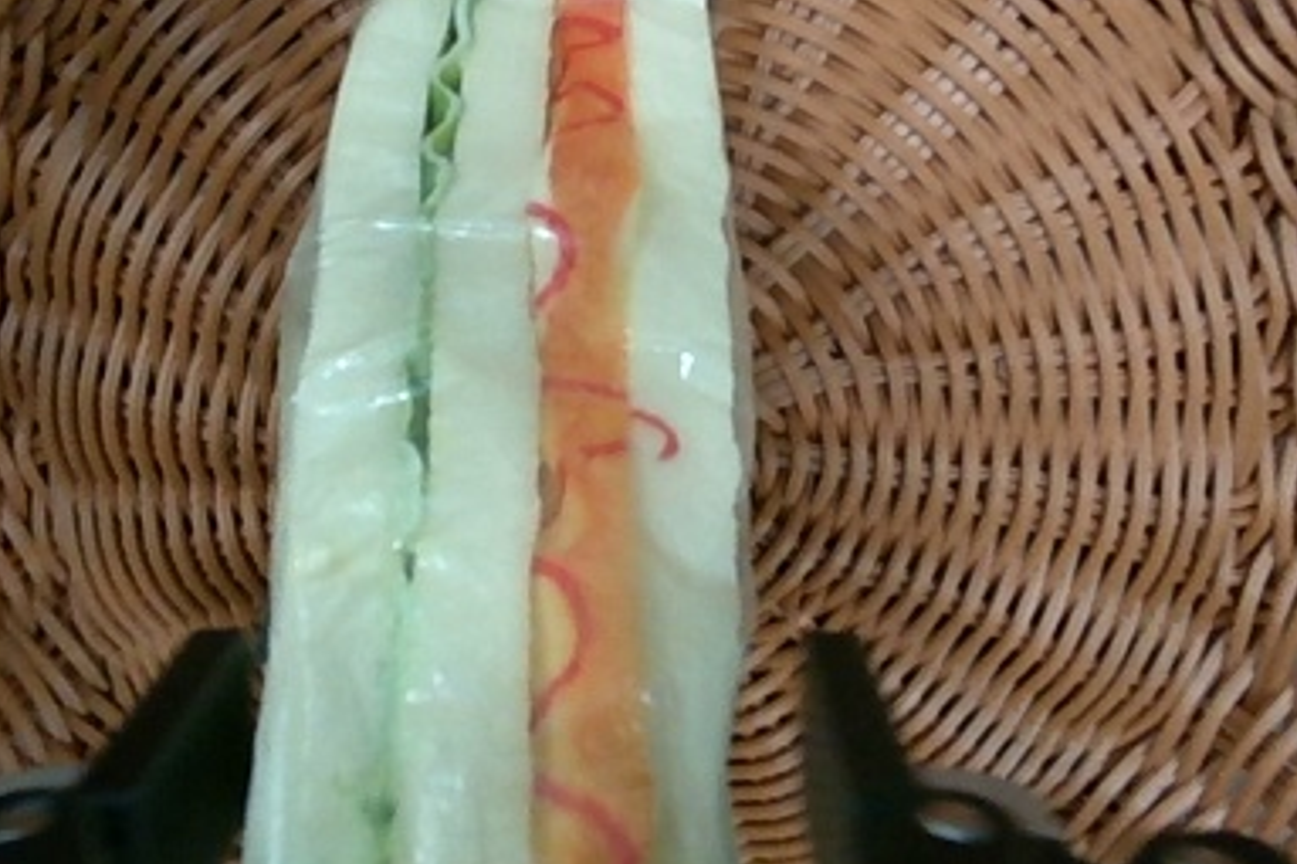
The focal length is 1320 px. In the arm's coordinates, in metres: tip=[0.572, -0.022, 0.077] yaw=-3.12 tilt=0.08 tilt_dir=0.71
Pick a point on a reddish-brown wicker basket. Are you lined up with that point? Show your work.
Reddish-brown wicker basket: pixel (1163, 113)
Spot straight below the gripper: (535, 682)
Offset right in the picture ≈ 0.093 m
Offset up in the picture ≈ 0.063 m
Picture right, in the arm's axes = (cos(yaw), sin(yaw)) = (cos(-3.12), sin(-3.12)) = (-1.000, -0.022)
Picture up, in the arm's axes = (-sin(yaw), cos(yaw)) = (0.022, -1.000)
Move = offset right × picture right + offset up × picture up = 0.093 × (-1.000, -0.022) + 0.063 × (0.022, -1.000) = (-0.092, -0.065) m
New position = tip + move = (0.572, -0.022) + (-0.092, -0.065) = (0.480, -0.087) m
Distance to move = √((-0.092)² + (-0.065)²) = 0.113 m
Lined up (within 0.02 m)? 0.113 ≥ 0.02, so no
